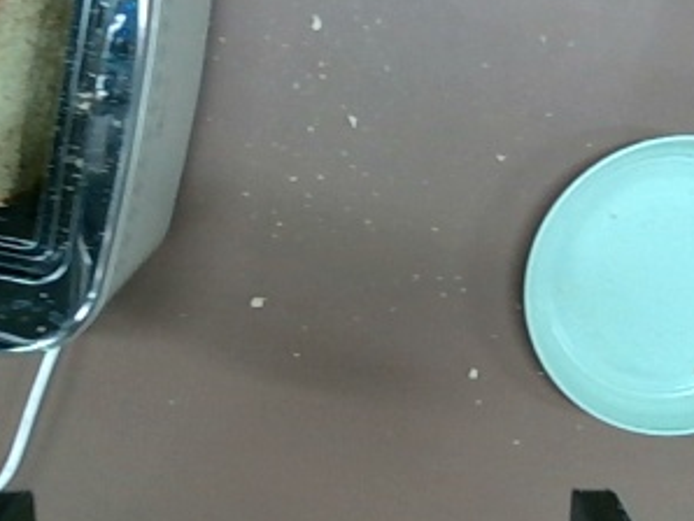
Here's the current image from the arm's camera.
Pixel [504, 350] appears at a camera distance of 60.8 cm.
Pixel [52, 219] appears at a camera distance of 40.4 cm.
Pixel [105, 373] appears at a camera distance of 61.1 cm.
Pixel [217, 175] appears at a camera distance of 57.9 cm.
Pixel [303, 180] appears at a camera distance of 58.0 cm.
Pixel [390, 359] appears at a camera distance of 60.9 cm.
